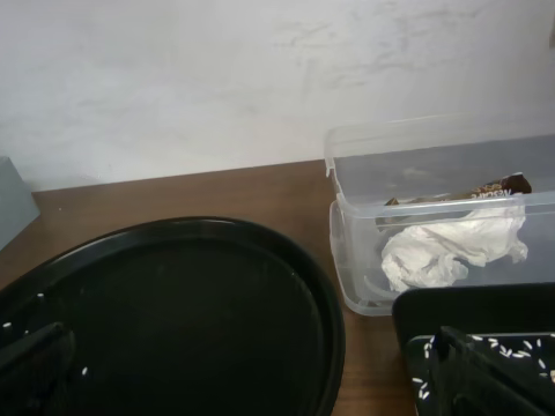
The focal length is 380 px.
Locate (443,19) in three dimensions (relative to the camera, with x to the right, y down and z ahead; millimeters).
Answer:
(220, -252, 513)

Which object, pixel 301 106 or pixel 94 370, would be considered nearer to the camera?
pixel 94 370

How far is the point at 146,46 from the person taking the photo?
54.2cm

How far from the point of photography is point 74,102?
588 millimetres

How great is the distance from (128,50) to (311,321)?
475mm

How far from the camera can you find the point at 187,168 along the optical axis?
0.639 metres

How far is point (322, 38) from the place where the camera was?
1.737 feet

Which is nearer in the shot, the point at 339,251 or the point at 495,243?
the point at 495,243

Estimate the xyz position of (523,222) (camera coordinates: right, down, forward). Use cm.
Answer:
(16.8, 1.0, 26.9)

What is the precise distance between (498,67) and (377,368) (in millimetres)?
469

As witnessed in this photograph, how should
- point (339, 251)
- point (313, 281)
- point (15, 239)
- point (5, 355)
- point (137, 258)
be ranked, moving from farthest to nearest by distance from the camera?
point (15, 239), point (137, 258), point (339, 251), point (313, 281), point (5, 355)

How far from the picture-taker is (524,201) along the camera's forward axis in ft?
0.840

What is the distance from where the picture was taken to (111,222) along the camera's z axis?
0.530m

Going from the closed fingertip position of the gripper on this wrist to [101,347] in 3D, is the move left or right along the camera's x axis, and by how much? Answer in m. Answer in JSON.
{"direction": "left", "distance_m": 0.150}

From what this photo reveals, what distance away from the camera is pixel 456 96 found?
562mm

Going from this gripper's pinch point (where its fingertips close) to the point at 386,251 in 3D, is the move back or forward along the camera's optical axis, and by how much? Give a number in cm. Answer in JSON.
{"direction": "forward", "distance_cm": 19.5}

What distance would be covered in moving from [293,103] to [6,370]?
55.0 centimetres

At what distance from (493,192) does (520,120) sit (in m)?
0.099

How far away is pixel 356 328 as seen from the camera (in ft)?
1.027

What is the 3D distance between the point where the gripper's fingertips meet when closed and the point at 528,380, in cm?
5.8

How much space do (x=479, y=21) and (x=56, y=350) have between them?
0.602m

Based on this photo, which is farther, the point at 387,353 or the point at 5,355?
the point at 387,353

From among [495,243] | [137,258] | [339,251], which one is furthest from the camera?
[137,258]

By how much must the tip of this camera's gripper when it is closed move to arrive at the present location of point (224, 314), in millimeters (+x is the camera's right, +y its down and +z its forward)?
(-41, 62, 243)

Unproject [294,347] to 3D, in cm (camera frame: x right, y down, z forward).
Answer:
(1.3, 11.0, 29.9)

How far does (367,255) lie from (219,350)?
14.2 centimetres

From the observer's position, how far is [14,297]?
1.259 ft
